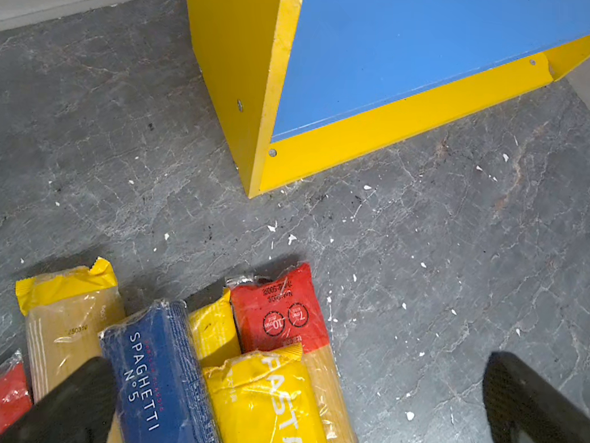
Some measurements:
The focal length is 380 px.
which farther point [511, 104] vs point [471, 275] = point [511, 104]
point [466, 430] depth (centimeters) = 41.9
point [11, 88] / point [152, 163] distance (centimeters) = 17.6
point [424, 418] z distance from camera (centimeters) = 41.4
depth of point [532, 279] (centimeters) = 47.1
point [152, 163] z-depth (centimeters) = 42.5
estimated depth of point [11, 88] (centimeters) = 41.6
